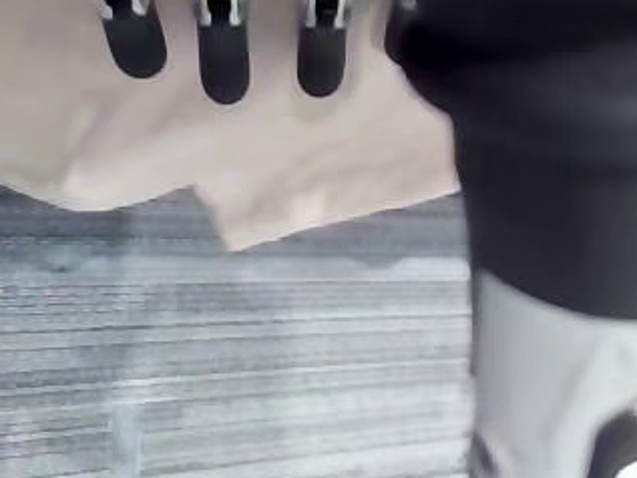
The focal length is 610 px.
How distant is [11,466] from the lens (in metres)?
0.526

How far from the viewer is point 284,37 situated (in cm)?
17.6

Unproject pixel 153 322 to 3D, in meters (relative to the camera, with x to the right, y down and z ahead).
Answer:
(-0.155, 0.077, 0.576)

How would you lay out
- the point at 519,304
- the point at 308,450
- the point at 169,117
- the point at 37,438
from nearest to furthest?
1. the point at 519,304
2. the point at 169,117
3. the point at 37,438
4. the point at 308,450

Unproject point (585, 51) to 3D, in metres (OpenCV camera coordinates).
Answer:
(0.024, -0.017, 0.054)

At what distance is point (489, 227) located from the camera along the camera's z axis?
0.234 feet

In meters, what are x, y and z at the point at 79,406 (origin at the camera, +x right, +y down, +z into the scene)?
(-0.211, 0.146, 0.549)

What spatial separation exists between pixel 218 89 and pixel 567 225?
119 millimetres

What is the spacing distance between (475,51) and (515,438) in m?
0.049

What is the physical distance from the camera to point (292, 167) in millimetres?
239

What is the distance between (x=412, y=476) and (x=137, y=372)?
34.2 centimetres

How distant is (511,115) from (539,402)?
0.118 ft

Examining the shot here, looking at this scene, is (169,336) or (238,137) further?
(169,336)

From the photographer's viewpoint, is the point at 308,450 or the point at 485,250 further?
the point at 308,450

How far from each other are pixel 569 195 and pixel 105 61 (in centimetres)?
14.8

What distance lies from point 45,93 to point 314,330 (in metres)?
0.509

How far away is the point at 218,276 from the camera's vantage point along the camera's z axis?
605 millimetres

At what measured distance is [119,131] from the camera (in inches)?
7.70

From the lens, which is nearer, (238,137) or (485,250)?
(485,250)

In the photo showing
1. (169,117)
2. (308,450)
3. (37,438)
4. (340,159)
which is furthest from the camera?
(308,450)

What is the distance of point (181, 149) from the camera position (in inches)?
8.25

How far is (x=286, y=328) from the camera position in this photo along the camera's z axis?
643 mm

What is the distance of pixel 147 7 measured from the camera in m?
0.136
